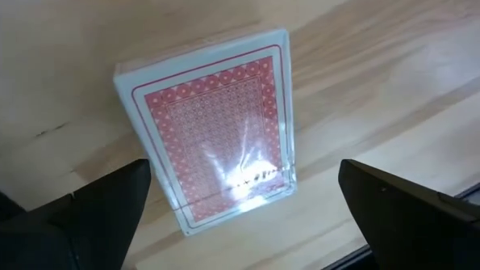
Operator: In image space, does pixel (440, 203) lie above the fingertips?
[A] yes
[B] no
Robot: B
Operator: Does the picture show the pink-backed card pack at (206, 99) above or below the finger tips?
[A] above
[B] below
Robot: A
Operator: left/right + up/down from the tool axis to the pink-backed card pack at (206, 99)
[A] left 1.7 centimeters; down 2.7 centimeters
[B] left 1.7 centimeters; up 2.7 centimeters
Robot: B
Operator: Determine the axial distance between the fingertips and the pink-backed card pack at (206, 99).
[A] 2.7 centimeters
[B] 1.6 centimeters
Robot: B
